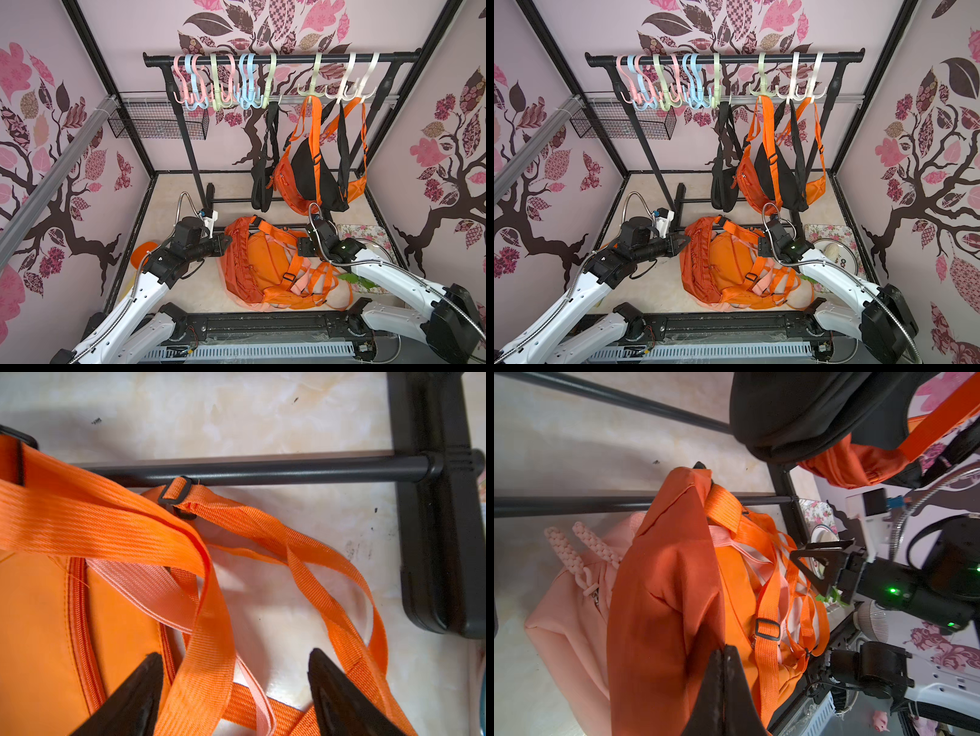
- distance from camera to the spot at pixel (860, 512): 29.0 cm.
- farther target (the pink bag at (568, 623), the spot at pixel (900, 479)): The spot at pixel (900, 479).
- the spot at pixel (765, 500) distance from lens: 45.5 cm.
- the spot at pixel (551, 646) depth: 17.0 cm.
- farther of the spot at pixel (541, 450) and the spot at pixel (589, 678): The spot at pixel (541, 450).
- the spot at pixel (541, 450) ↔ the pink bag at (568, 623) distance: 19.8 cm.
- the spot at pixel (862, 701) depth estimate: 57.4 cm.
